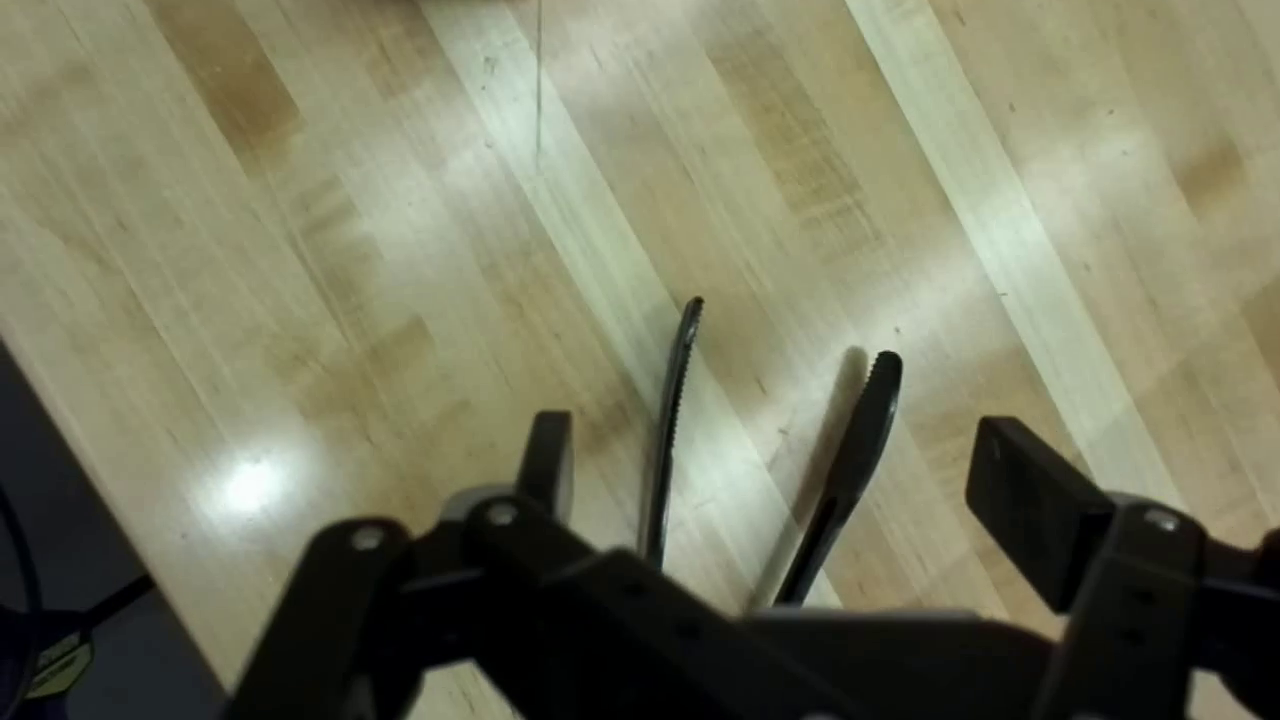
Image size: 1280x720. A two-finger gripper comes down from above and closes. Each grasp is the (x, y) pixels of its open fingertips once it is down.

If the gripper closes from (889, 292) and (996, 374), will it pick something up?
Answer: No

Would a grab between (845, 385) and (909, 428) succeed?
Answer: Yes

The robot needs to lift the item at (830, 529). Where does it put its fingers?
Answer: [[809, 454], [901, 487]]

